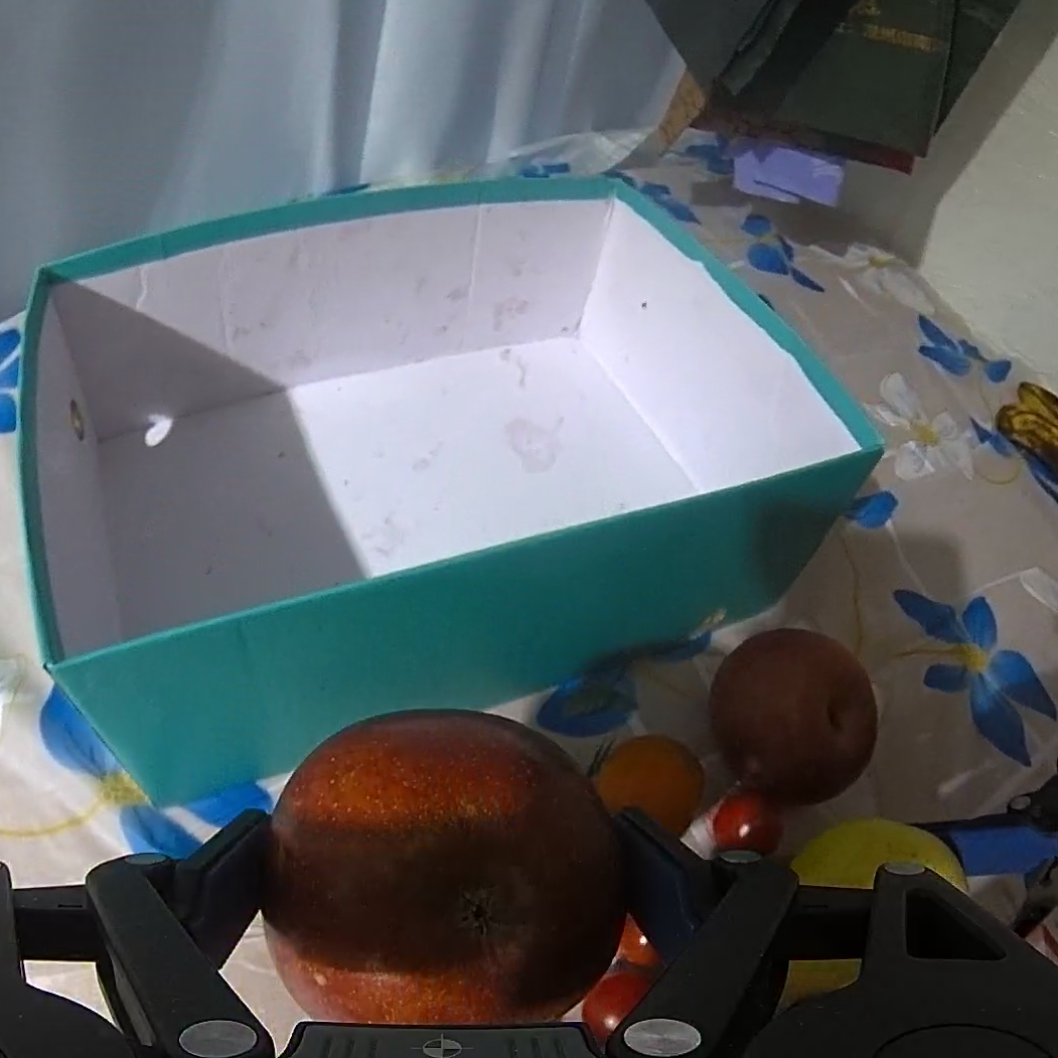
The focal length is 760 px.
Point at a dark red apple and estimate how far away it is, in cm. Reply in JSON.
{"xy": [445, 862], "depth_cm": 10.9}
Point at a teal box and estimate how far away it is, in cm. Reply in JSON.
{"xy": [456, 444], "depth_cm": 36.3}
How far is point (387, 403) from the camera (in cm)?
37.5
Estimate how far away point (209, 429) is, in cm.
35.8
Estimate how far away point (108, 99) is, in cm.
33.8
